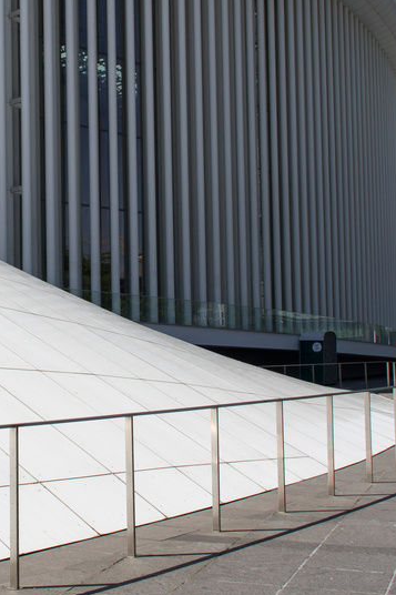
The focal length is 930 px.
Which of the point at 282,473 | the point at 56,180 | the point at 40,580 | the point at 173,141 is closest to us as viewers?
the point at 40,580

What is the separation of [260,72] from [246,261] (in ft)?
24.3

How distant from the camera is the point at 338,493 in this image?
8.48 meters

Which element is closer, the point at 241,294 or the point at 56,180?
the point at 56,180

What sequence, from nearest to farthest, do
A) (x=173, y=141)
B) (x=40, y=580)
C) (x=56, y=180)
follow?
(x=40, y=580), (x=56, y=180), (x=173, y=141)

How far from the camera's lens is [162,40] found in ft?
95.7

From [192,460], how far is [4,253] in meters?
16.9

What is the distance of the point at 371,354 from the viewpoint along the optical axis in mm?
39296

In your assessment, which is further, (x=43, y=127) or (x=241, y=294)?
(x=241, y=294)

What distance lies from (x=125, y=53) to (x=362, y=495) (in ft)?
73.0

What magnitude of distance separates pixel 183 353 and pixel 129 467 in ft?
24.5

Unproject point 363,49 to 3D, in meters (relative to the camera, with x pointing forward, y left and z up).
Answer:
(45.34, -8.06, 12.11)

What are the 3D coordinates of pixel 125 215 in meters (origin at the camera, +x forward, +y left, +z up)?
(28.21, 2.19, 2.49)

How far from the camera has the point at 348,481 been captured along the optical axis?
9218mm

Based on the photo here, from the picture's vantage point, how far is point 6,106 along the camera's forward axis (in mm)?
24561

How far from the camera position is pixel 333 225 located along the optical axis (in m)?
39.9

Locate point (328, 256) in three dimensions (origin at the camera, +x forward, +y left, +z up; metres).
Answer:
(39.10, -5.40, 1.72)

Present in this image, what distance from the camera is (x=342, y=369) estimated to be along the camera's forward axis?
27893 mm

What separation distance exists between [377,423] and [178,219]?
65.4ft

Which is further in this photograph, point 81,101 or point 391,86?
point 391,86

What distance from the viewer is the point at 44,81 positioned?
84.8 ft

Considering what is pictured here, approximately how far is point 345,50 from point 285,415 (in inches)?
1423

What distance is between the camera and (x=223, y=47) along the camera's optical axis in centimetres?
3130
